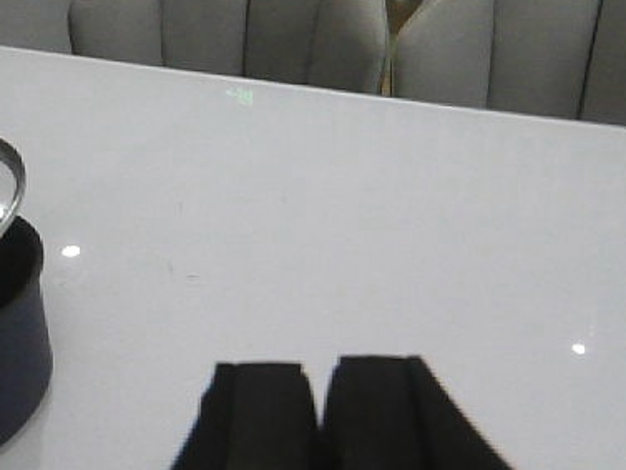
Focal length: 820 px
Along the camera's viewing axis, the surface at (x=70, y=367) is 19.8 inches out.
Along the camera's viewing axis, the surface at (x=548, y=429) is 18.3 inches out.
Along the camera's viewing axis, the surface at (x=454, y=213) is 26.5 inches out.
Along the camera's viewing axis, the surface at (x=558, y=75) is 42.8 inches out.
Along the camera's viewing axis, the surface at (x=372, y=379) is 4.3 inches out.
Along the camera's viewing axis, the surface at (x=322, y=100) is 34.9 inches out.
